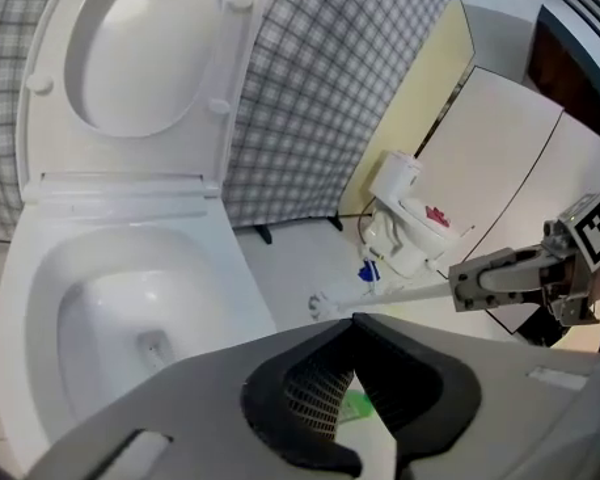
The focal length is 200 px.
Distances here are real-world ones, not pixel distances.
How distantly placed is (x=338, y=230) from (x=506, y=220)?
1.32m

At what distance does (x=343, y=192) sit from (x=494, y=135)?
1.33 meters

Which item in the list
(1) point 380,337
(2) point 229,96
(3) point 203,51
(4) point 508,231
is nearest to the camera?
(1) point 380,337

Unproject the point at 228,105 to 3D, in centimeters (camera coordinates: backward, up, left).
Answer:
(-29.8, 22.7, 13.4)

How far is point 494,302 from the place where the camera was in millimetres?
171

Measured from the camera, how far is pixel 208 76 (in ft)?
0.84

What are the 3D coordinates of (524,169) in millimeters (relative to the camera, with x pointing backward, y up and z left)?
(-829, 477, -1653)

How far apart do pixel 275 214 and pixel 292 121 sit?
0.47 metres

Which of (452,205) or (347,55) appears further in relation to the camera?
(452,205)

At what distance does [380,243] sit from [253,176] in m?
0.92

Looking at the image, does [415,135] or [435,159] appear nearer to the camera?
[415,135]

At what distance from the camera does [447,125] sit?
3.831 ft

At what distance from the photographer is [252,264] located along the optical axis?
871 mm

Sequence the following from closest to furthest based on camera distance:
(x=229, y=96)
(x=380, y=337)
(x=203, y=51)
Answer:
(x=380, y=337) < (x=203, y=51) < (x=229, y=96)

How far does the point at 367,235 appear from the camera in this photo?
4.301 feet

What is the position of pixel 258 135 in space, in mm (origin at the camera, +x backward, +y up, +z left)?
(-655, 366, 159)

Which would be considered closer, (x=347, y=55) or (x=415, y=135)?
(x=347, y=55)

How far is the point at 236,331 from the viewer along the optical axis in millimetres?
259

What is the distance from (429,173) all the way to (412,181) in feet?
1.74

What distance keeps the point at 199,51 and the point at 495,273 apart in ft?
1.72

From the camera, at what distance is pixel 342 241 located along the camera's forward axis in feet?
4.05

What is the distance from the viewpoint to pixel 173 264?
0.36 meters

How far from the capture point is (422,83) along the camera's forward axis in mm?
810
